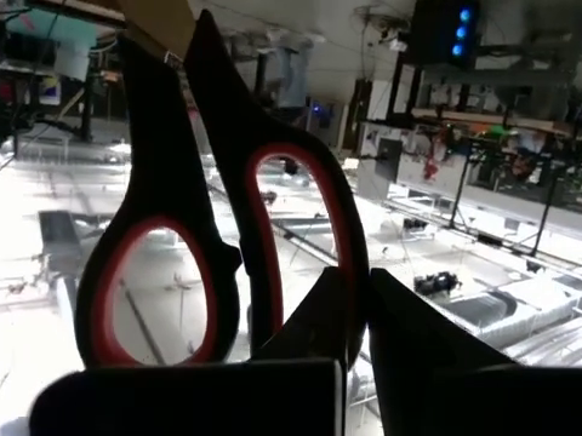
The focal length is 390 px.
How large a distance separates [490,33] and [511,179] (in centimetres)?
119.6

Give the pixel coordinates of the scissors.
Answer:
[180, 182]

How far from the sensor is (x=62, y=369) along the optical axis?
113.00 inches

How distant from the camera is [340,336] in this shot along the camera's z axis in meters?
0.07

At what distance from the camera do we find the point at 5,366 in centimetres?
274.5

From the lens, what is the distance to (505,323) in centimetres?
335.5

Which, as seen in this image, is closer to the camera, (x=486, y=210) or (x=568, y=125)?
(x=568, y=125)

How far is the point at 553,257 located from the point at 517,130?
168.6cm

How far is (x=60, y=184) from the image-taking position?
16.385ft

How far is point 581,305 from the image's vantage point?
347.3 centimetres

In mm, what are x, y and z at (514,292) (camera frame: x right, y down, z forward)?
(2264, 756, 3744)

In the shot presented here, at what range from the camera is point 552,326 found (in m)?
3.39

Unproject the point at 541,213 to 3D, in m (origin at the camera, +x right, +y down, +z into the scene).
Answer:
(2.214, -0.038, 3.251)

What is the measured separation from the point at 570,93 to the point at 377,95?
7.318 ft

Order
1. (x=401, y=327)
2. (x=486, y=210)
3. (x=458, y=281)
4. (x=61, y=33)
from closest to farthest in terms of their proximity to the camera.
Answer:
(x=401, y=327) < (x=61, y=33) < (x=486, y=210) < (x=458, y=281)

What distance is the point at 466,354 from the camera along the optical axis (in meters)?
0.06

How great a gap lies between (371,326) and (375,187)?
4.13 m
